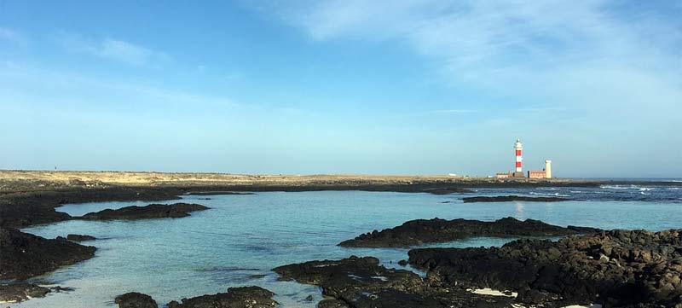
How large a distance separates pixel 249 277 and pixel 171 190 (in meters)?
47.1

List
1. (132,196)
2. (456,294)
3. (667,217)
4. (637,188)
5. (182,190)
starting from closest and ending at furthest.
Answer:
(456,294) → (667,217) → (132,196) → (182,190) → (637,188)

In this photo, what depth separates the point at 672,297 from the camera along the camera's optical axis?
30.9ft

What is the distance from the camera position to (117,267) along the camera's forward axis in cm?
1429

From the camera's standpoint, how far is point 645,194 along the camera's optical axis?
57.5 metres

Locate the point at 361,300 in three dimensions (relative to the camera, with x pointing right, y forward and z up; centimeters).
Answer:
(42, 1032, -310)

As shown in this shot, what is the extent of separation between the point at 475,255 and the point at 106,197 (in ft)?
126

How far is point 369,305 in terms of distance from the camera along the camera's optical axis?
32.8ft

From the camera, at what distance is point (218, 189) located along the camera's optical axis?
62.7m

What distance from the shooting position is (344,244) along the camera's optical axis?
18656mm

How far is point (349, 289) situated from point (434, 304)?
7.15 feet

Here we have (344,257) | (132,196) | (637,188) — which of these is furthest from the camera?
(637,188)

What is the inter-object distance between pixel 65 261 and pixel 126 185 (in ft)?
164

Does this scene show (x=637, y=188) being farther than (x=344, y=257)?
Yes

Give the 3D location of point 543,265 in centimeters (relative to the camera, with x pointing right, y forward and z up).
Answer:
(520, 1255, -287)

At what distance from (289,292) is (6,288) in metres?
6.25

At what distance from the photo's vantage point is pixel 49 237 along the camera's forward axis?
20.0 meters

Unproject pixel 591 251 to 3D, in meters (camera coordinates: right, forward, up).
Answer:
(7.19, 14.05, -2.79)

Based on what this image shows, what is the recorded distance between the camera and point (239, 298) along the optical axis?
10438mm

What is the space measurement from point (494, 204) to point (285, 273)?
32.4 metres

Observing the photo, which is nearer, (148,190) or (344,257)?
(344,257)

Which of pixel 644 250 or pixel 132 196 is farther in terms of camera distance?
pixel 132 196

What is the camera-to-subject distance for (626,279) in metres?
11.1
